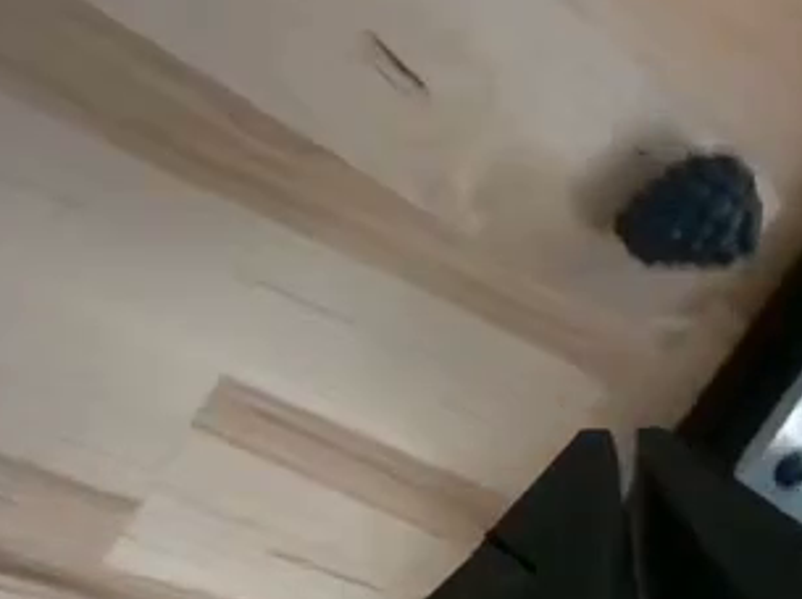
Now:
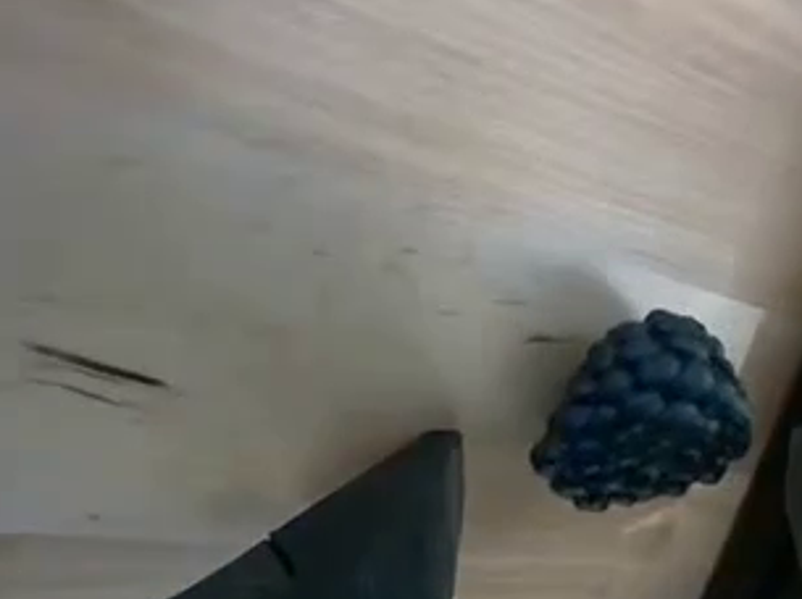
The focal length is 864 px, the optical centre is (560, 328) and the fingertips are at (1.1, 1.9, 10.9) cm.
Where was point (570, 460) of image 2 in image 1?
[640, 226]
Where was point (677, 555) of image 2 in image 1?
[689, 352]
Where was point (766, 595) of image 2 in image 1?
[754, 377]
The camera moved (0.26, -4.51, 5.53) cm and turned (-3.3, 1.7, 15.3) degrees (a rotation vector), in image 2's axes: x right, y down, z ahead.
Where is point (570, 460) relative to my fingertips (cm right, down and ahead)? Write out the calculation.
In image 1: (640, 226)
Lens distortion: small
With the camera's turn undone = (640, 226) rotated by (3.3, -1.7, -15.3) degrees = (579, 162)
Shift in y = 162 - 460 = -298 px
Pixels from centre = 162 - 328 = -166 px
Depth = (focal length · move down - pixels from centre · move ahead) / shift = (864 · (-4.51) - (-166) · 5.53) / (-298) = (-3896.64 - (-917.98)) / (-298) = -2978.66 / (-298) = 10.0 cm
Right of the camera = (x - centre x) · depth / focal length = (570 - 560) · 10.0 / 864 = 0.1 cm
Down from the camera = (y - centre y) · depth / focal length = (460 - 328) · 10.0 / 864 = 1.5 cm
Offset = (right, down, depth) - fingertips = (0.1, 1.5, 10.0) - (1.1, 1.9, 10.9) = (-1.0, -0.4, -0.9) cm
Between the fingers? yes
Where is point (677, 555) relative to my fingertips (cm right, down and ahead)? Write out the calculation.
In image 1: (689, 352)
Lens distortion: small
With the camera's turn undone = (689, 352) rotated by (3.3, -1.7, -15.3) degrees = (658, 271)
Shift in y = 271 - 555 = -284 px
Pixels from centre = 271 - 328 = -57 px
Depth = (focal length · move down - pixels from centre · move ahead) / shift = (864 · (-4.51) - (-57) · 5.53) / (-284) = (-3896.64 - (-315.21)) / (-284) = -3581.43 / (-284) = 12.6 cm
Right of the camera = (x - centre x) · depth / focal length = (677 - 560) · 12.6 / 864 = 1.7 cm
Down from the camera = (y - centre y) · depth / focal length = (555 - 328) · 12.6 / 864 = 3.3 cm
Offset = (right, down, depth) - fingertips = (1.7, 3.3, 12.6) - (1.1, 1.9, 10.9) = (0.6, 1.4, 1.7) cm
Between the fingers? no
